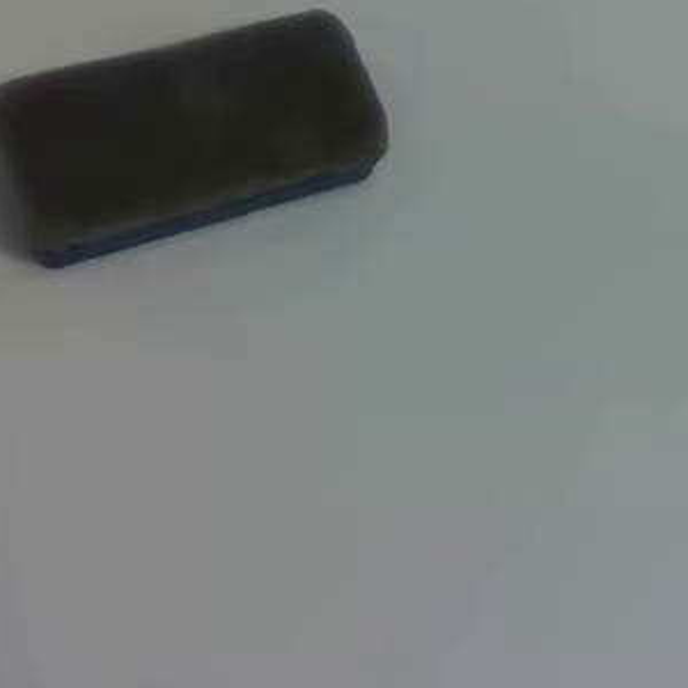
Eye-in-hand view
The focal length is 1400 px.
How far off is the eraser from whoever took this picture? Use a full sentence. From the look of it, the eraser is 41.3 cm from the camera.
From end to end, how long is the eraser? Use a full sentence. The true length of the eraser, not its pixel size, is 11.1 cm.
width of the eraser? Use a full sentence. The eraser is roughly 5.6 cm across.
